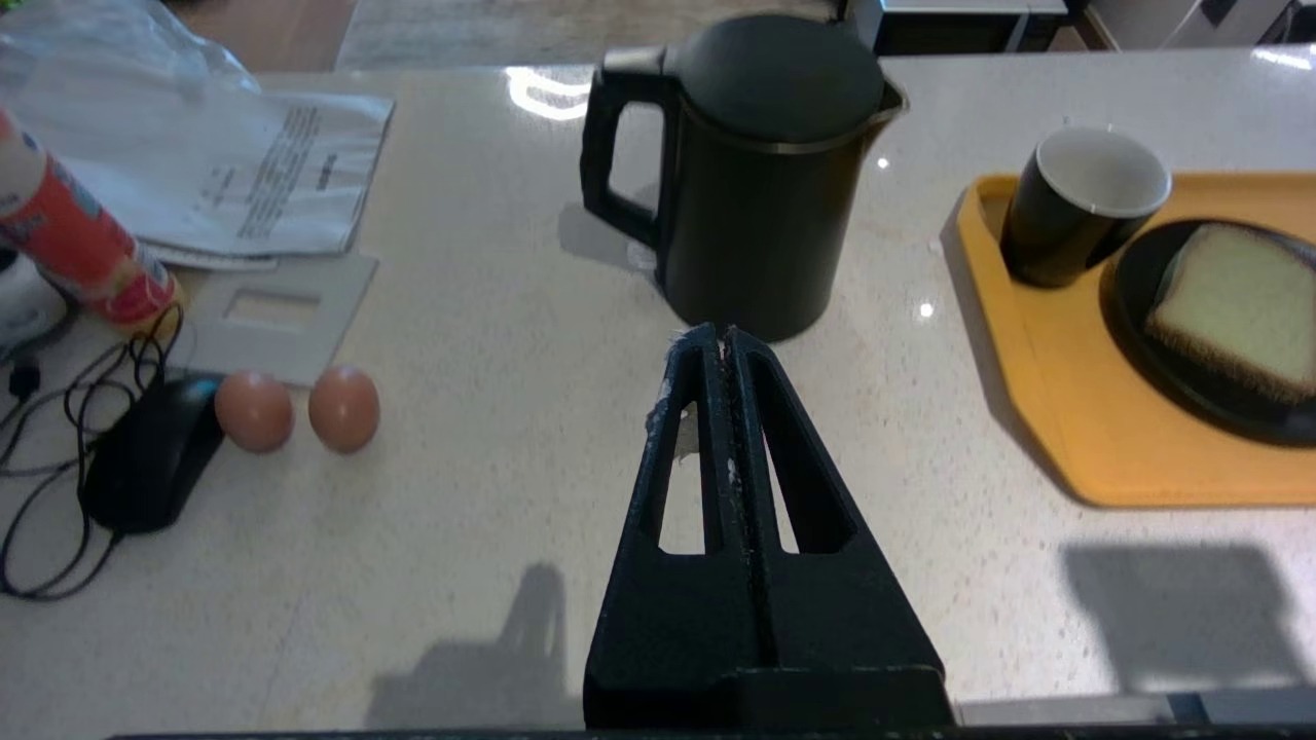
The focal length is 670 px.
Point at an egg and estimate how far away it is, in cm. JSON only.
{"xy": [344, 397], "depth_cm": 43.7}
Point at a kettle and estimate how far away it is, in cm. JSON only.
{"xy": [774, 94], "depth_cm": 35.4}
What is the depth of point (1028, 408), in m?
0.45
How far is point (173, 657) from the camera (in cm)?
39.7
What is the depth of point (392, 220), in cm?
55.3
